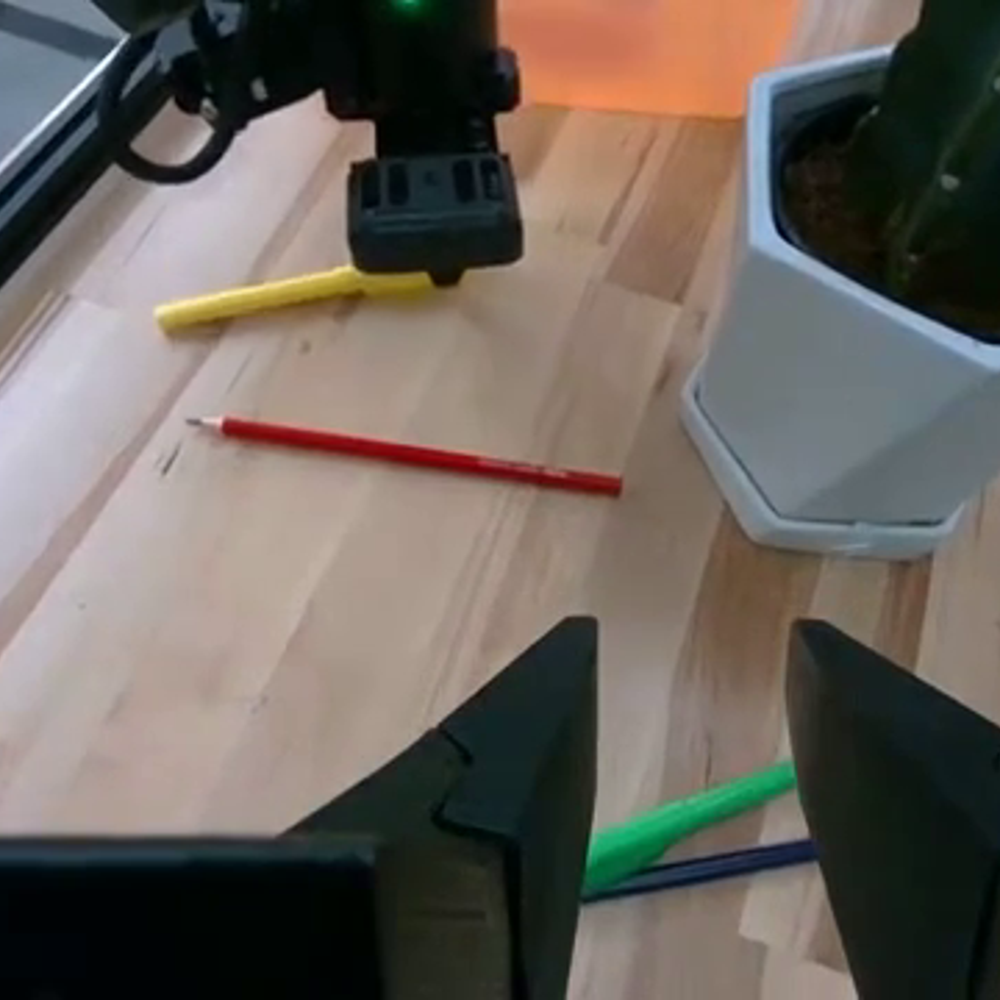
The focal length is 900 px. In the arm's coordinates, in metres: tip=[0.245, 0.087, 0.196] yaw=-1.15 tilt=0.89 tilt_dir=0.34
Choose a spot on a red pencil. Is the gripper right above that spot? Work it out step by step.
Red pencil: at (406, 454)
Going straight down, the gripper lands at: (595, 896)
Error right in the picture ≈ -0.077 m
Error up in the picture ≈ 0.161 m
Picture right, in the arm's axes = (cos(yaw), sin(yaw)) = (cos(-1.15), sin(-1.15)) = (0.408, -0.913)
Picture up, in the arm's axes = (-sin(yaw), cos(yaw)) = (0.913, 0.408)
Move = error right × picture right + error up × picture up = -0.077 × (0.408, -0.913) + 0.161 × (0.913, 0.408) = (0.116, 0.136) m
Target = tip + move = (0.245, 0.087) + (0.116, 0.136) = (0.361, 0.223) m
Distance to move = √(0.116² + 0.136²) = 0.179 m
Lined up (within 0.02 m)? 0.179 ≥ 0.02, so no
